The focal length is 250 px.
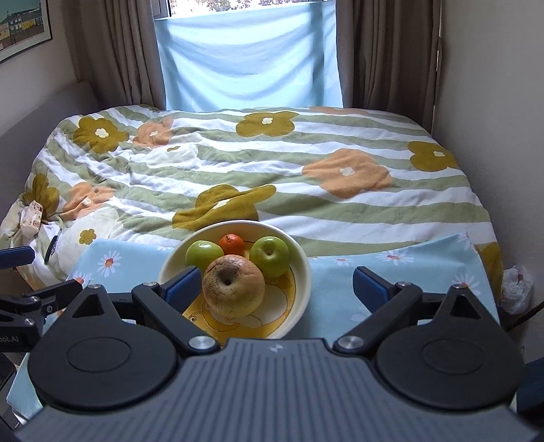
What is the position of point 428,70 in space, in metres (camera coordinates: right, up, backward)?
(0.795, 0.723, -0.993)

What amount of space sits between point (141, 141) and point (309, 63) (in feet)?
3.306

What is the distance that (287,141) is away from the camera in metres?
0.949

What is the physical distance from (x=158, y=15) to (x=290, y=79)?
94.3 cm

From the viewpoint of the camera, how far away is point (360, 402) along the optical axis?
37 mm

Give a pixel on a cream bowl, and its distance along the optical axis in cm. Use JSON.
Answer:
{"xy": [308, 272], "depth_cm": 29.3}

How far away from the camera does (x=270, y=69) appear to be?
131.8 cm

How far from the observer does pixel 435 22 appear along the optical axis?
79.5 cm

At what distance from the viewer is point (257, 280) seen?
263 mm

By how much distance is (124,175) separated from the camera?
0.911m

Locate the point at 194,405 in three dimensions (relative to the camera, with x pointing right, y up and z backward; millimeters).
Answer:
(-16, -38, -36)

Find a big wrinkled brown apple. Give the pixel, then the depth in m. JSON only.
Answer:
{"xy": [233, 286], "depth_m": 0.254}

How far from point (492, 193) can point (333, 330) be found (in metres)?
0.881

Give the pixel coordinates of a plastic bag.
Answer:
(517, 286)

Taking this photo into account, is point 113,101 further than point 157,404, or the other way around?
point 113,101

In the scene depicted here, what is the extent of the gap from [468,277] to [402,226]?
1.018 ft

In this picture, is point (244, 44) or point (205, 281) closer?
point (205, 281)

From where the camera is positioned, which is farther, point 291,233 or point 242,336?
point 291,233

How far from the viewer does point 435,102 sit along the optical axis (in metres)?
1.073

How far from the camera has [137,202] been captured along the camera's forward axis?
2.550 feet
